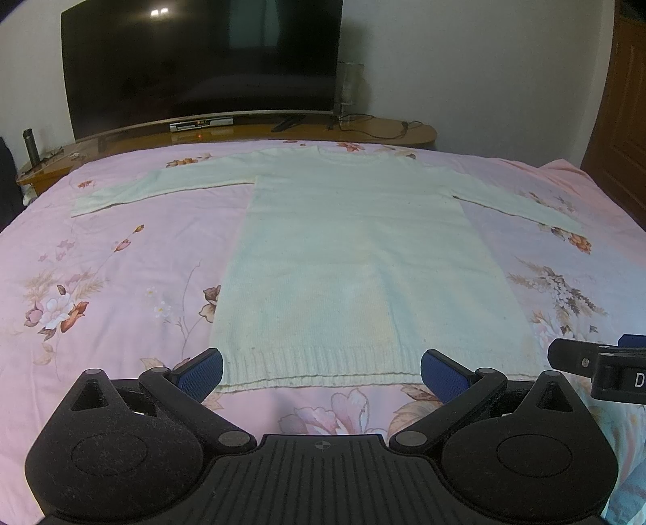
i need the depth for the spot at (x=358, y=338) around 27.7 centimetres
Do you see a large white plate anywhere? no
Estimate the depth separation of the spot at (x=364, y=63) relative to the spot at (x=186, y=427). around 102.9 centimetres
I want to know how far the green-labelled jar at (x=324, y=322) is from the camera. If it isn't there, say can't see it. can't see it
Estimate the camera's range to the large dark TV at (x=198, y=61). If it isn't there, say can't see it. around 81.5 centimetres
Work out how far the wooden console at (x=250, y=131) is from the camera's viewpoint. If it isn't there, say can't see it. around 99.5 centimetres
